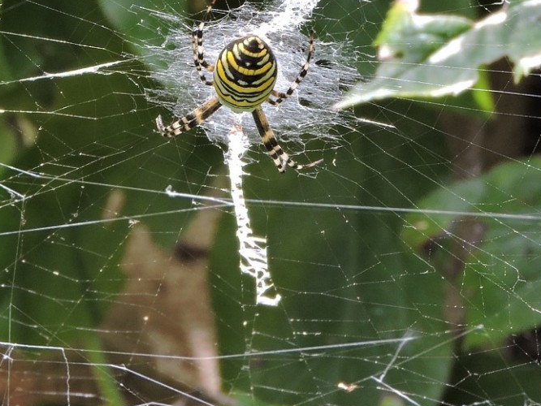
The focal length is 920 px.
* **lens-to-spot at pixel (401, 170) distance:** 13.6 centimetres
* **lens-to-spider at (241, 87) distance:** 15.2 centimetres
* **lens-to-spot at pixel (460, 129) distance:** 14.2 centimetres
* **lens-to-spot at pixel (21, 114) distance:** 13.9 centimetres
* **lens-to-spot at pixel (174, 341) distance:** 18.9 centimetres
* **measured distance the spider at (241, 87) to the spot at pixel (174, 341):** 6.6 centimetres
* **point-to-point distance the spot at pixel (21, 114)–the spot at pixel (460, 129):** 6.7 centimetres
